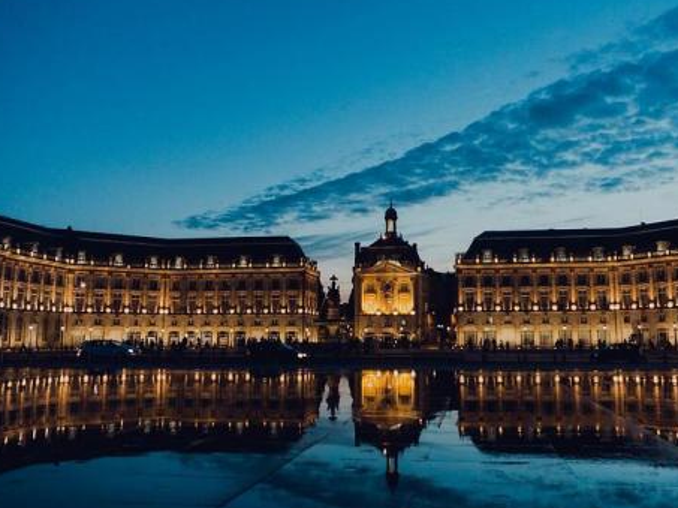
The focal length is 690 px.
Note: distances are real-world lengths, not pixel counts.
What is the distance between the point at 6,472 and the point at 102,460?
132cm

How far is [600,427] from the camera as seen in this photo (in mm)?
13834

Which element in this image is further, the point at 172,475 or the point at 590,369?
the point at 590,369

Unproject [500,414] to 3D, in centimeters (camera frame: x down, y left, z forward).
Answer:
(380, -384, 1628)

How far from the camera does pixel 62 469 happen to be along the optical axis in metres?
9.90

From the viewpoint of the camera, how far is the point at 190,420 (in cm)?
1540

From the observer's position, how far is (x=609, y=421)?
584 inches

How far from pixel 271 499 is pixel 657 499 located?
447 centimetres

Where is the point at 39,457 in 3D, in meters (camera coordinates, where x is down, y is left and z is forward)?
(3.08, 4.52, 10.83)

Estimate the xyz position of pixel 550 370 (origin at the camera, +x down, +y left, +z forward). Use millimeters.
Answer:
(6565, -11855, 38360)

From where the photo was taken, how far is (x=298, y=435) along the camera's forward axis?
515 inches

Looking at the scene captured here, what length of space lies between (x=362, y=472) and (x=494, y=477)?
5.87 feet

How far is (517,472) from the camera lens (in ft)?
30.9

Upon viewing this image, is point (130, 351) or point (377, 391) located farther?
point (130, 351)

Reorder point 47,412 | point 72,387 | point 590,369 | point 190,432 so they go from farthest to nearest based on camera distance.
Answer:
point 590,369 > point 72,387 > point 47,412 > point 190,432

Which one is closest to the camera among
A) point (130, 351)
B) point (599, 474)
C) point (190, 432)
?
point (599, 474)

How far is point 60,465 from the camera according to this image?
33.6 feet

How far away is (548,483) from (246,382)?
20.3 meters

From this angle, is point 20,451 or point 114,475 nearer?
point 114,475

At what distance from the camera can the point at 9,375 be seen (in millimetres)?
34500

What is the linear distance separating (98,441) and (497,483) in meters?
7.22

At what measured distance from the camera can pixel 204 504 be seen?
7.89 metres

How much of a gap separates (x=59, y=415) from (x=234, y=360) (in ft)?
114
